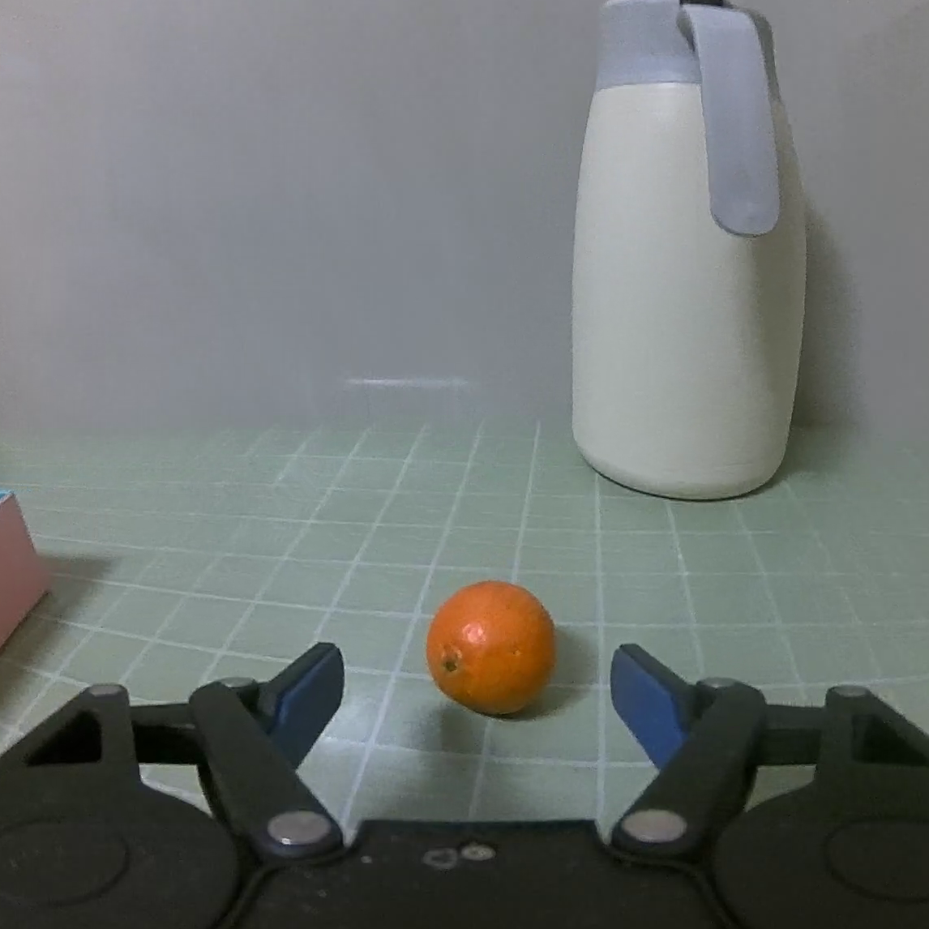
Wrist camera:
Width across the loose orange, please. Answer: 40 mm.
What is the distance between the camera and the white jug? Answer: 248 mm.
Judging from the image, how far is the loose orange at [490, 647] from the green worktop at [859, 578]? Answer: 186 mm.
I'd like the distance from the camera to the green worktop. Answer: 239 mm.
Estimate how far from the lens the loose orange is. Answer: 172 mm.
